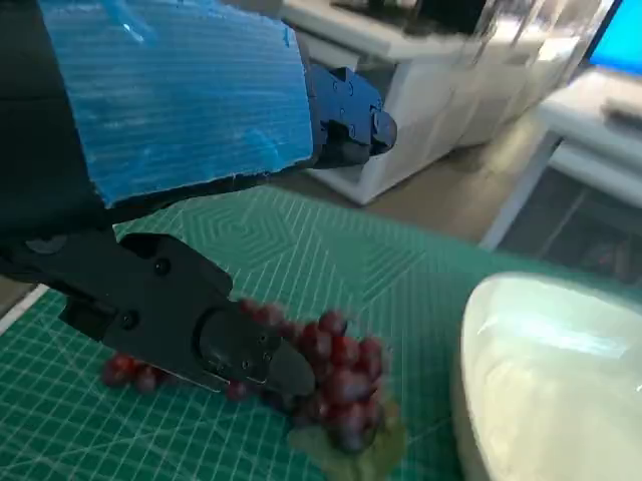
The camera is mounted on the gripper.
Input: What's the depth of the point at pixel (542, 381) in this frame?
Output: ~30.6 centimetres.
Input: The point at pixel (542, 381) from the grapes at pixel (331, 381), distance?
Output: ~19.7 centimetres.
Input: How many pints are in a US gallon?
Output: Eight pints
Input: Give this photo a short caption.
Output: Gripper reaching for red grapes
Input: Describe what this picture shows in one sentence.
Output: A black gripper with blue tape on it reaches over a bunch of red grapes on a green gridded mat, with a white bowl to the right and white desks in the blurry background.
Input: Would you say the grapes at pixel (331, 381) or the spot at (63, 305) is farther from the camera?
Output: The spot at (63, 305).
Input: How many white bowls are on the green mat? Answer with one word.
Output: One
